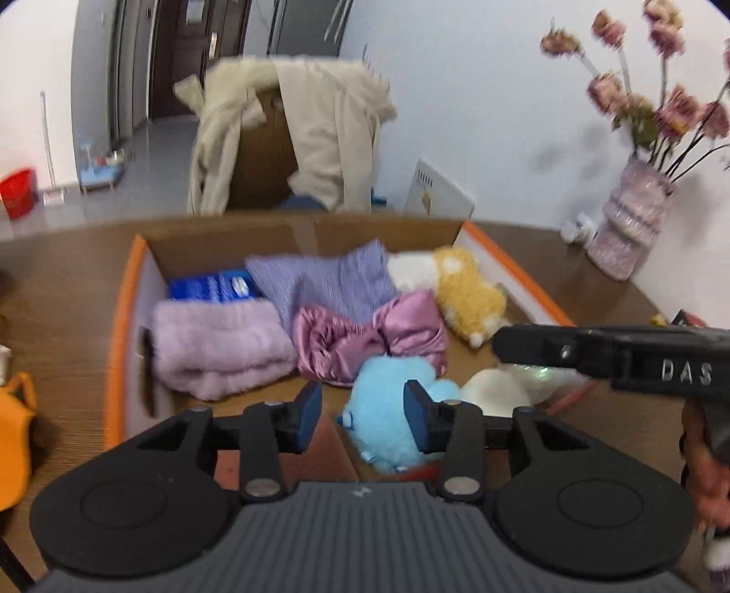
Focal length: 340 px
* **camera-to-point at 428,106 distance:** 125 cm
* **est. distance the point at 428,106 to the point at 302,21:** 165 cm
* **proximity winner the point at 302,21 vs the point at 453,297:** the point at 453,297
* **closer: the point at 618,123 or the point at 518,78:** the point at 618,123
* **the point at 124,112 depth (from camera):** 250 cm
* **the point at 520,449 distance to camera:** 8 cm
